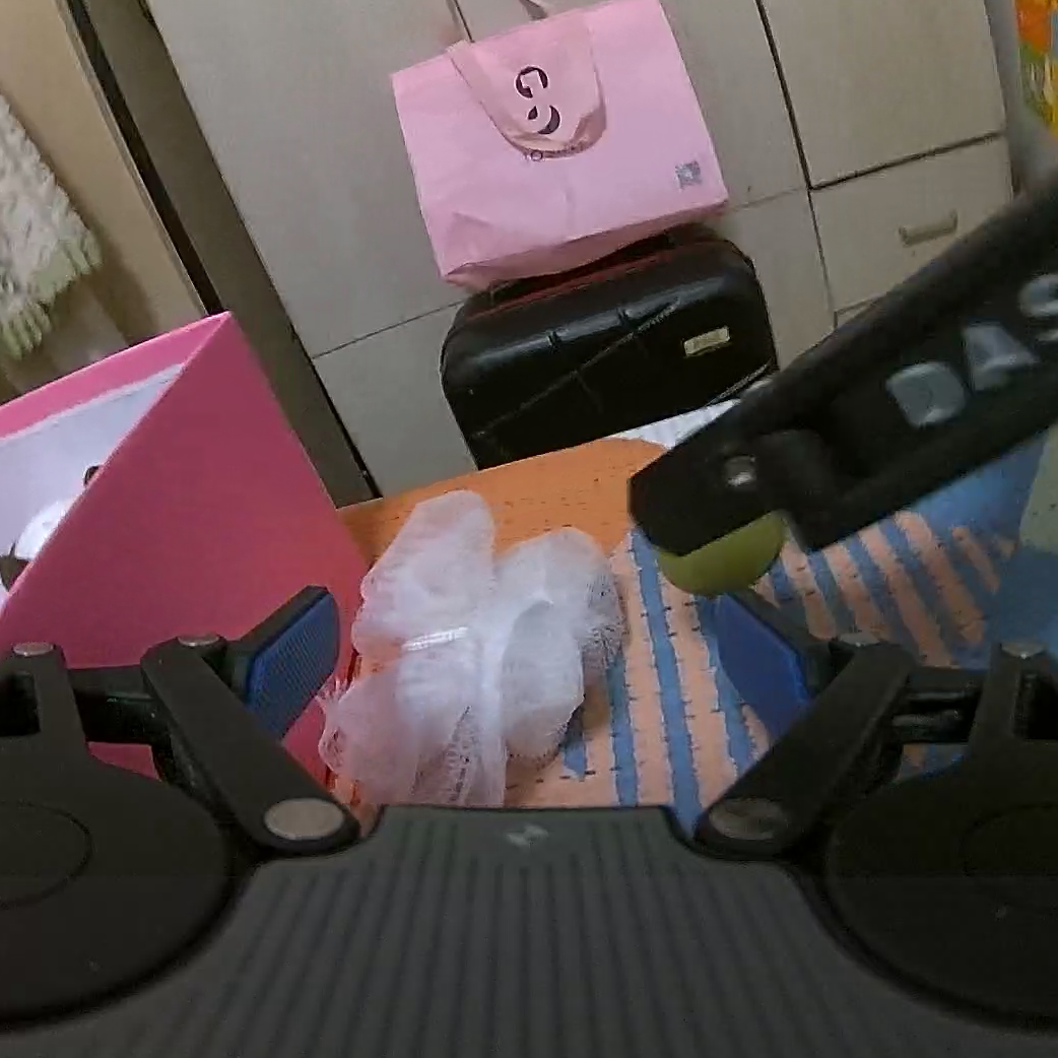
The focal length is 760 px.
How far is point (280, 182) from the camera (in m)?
0.867
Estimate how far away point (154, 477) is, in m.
0.163
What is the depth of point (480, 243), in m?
0.771
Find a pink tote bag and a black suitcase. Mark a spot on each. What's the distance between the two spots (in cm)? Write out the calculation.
Pink tote bag: pixel (554, 141), depth ≈ 74.8 cm
Black suitcase: pixel (662, 329), depth ≈ 73.8 cm
Difference in the image plane ≈ 22.4 cm
Depth difference = 74.8 - 73.8 = 1.0 cm
Distance = √(difference in the image plane² + depth difference²) = √(22.4² + 1.0²) = 22.4 cm
